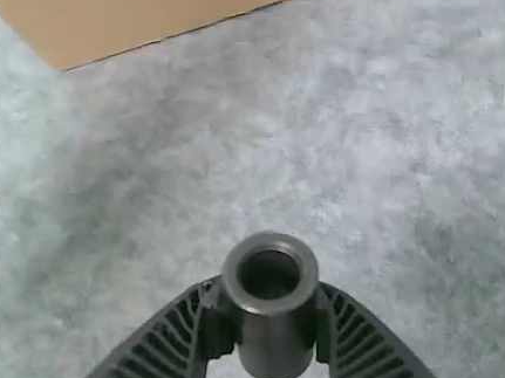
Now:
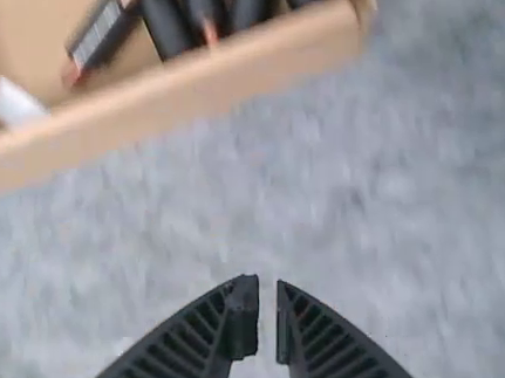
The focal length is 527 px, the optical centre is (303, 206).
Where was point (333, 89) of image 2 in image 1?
[335, 0]
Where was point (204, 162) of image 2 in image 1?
[221, 52]
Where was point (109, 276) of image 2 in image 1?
[122, 137]
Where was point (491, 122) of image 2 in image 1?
[466, 16]
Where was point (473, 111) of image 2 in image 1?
[451, 9]
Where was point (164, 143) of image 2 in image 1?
[192, 40]
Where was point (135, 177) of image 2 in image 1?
[163, 64]
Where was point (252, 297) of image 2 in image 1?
on the gripper
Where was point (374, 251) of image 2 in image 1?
[358, 113]
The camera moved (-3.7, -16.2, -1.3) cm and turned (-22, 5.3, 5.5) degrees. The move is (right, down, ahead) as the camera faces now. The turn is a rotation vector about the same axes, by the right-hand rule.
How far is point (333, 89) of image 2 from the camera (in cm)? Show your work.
Same point in image 1: (335, 0)
Lens distortion: small
With the camera's turn undone = (335, 0) rotated by (22, -5.3, -5.5) degrees = (251, -292)
Parallax in y = -292 - 89 = -381 px
Pixels from centre = -292 - 206 = -498 px
Depth = (focal length × move down - pixels from centre × move ahead) / parallax = (527 × (-16.2) - (-498) × (-1.3)) / (-381) = (-8537.4 - 647.4) / (-381) = -9184.8 / (-381) = 24.1 cm
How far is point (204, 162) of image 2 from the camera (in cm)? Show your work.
Same point in image 1: (221, 52)
Lens distortion: small
With the camera's turn undone = (221, 52) rotated by (22, -5.3, -5.5) degrees = (116, -203)
Parallax in y = -203 - 162 = -365 px
Pixels from centre = -203 - 206 = -409 px
Depth = (focal length × move down - pixels from centre × move ahead) / parallax = (527 × (-16.2) - (-409) × (-1.3)) / (-365) = (-8537.4 - 531.7) / (-365) = -9069.1 / (-365) = 24.8 cm
